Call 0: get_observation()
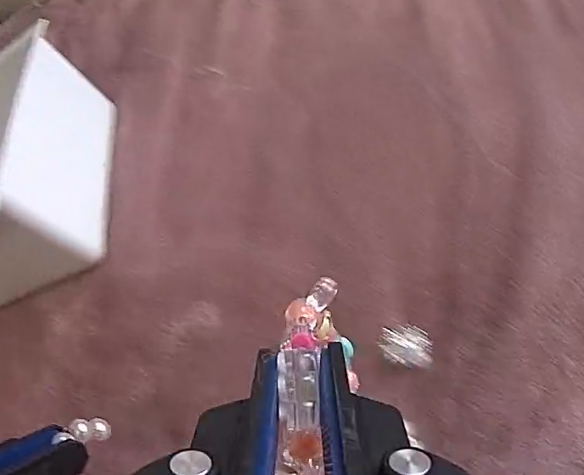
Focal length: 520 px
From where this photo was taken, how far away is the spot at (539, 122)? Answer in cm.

24.5 cm

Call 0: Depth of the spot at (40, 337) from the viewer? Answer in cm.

33.6 cm

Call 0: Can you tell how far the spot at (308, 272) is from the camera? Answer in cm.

27.1 cm

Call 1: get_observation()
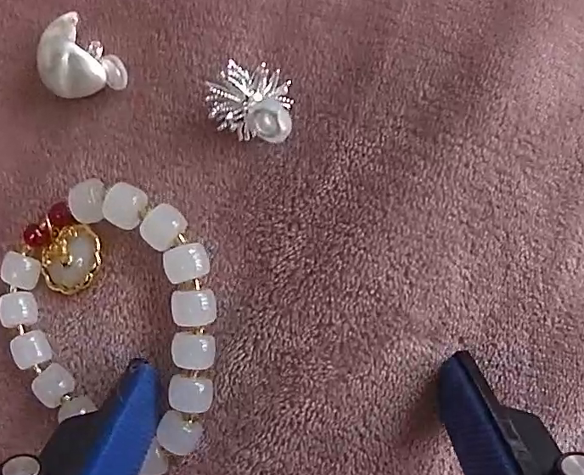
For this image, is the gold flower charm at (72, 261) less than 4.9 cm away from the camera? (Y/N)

N

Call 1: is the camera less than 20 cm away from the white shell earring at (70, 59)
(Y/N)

Y

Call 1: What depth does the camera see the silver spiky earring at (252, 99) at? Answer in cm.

12.0 cm

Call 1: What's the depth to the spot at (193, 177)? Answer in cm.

12.1 cm

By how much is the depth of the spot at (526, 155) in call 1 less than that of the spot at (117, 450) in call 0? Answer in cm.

15.5 cm

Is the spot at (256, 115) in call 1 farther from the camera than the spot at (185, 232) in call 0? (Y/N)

N

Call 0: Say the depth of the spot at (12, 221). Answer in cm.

28.0 cm

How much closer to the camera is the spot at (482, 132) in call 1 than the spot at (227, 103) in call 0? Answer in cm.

23.2 cm

